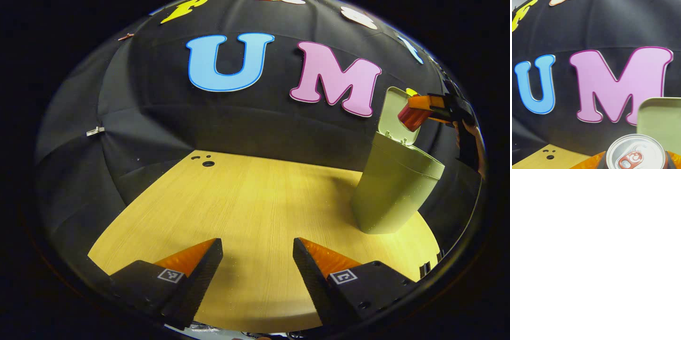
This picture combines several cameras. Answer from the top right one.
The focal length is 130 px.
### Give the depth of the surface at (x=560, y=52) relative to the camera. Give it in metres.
0.470 m

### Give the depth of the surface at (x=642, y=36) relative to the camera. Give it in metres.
0.337 m

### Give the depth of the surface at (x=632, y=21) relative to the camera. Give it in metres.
0.343 m

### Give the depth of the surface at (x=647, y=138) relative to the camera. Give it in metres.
0.092 m

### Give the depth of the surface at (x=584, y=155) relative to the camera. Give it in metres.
0.652 m

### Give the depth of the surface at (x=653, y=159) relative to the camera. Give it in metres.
0.075 m

